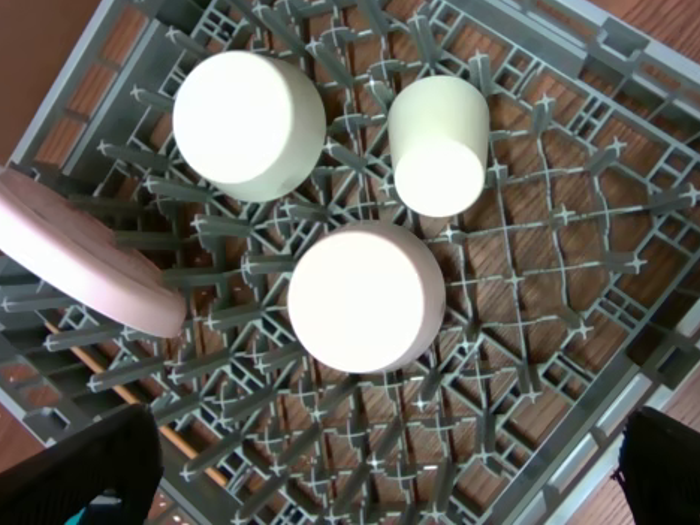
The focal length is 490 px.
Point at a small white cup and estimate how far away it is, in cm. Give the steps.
Location: (249, 105)
Edge pixels: (179, 89), (316, 158)
Span in pixels = sqrt((316 - 179)**2 + (158 - 89)**2) = 153 px
True span ~ 11.3 cm
Depth = focal length * true span / span in pixels = 490 * 11.3 / 153 = 36.2 cm
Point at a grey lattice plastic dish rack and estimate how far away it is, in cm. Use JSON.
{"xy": [344, 447], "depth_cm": 42.1}
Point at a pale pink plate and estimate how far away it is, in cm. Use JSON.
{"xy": [50, 235], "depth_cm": 27.6}
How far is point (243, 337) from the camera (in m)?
0.439
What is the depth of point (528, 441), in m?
0.393
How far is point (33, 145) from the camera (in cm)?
39.0
